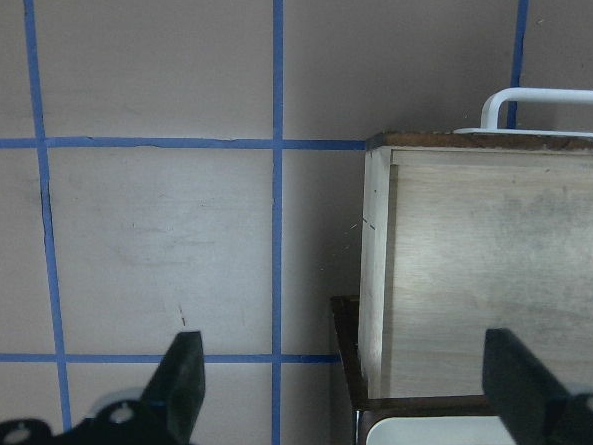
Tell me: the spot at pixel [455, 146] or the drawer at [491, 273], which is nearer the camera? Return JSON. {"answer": "spot at pixel [455, 146]"}
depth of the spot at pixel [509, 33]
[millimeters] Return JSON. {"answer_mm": 457}
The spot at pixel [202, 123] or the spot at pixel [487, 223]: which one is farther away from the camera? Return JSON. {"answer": "spot at pixel [202, 123]"}
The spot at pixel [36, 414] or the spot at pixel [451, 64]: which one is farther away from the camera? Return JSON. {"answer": "spot at pixel [36, 414]"}
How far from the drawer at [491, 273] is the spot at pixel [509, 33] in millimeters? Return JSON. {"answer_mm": 249}
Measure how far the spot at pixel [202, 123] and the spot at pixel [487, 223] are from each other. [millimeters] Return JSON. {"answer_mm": 287}
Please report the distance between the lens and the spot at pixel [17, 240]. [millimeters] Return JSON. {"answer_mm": 498}
